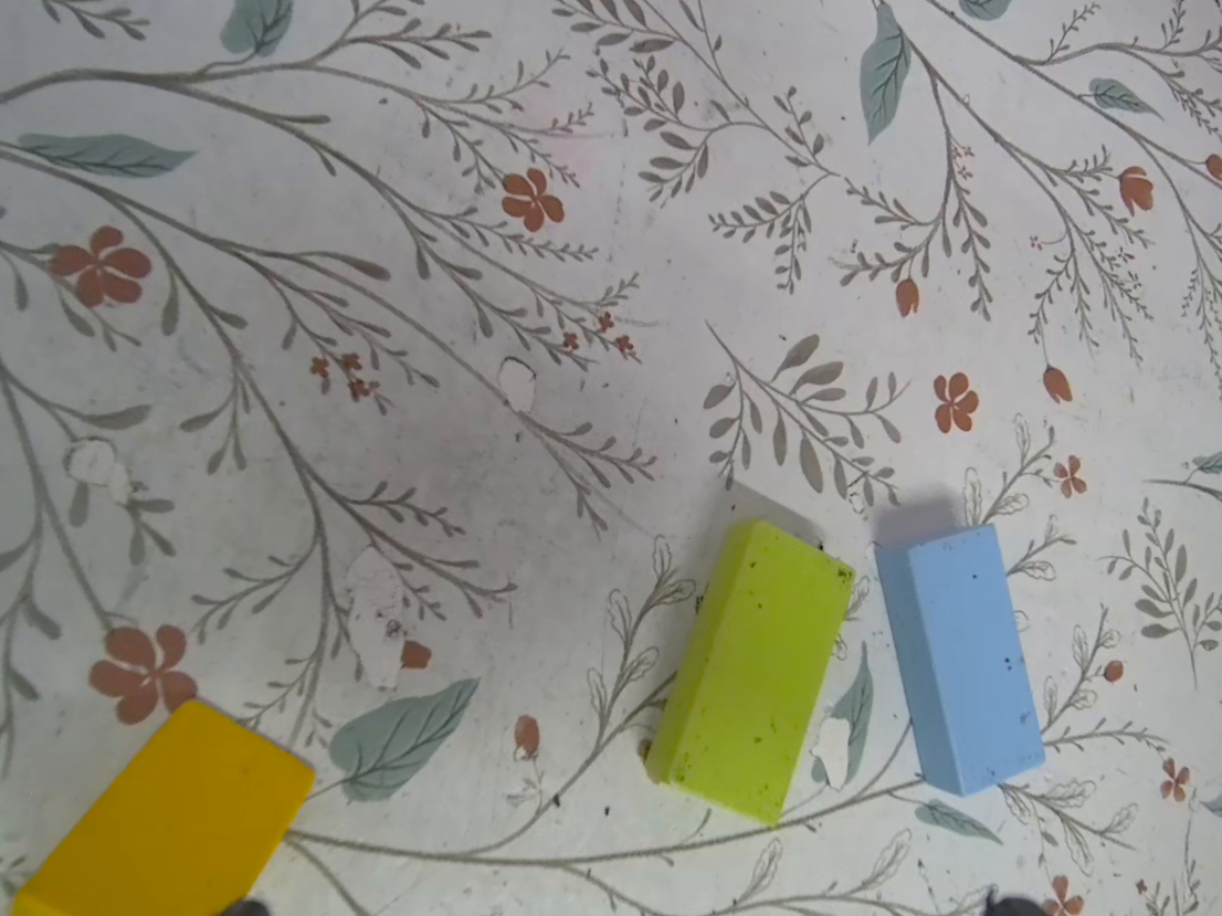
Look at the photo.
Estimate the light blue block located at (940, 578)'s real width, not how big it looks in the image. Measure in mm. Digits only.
32
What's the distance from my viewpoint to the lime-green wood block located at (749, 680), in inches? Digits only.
6.7
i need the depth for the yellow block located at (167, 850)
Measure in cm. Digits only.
12.9
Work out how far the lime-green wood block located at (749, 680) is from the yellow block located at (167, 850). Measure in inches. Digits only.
4.6
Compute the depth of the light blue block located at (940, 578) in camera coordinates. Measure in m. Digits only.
0.191
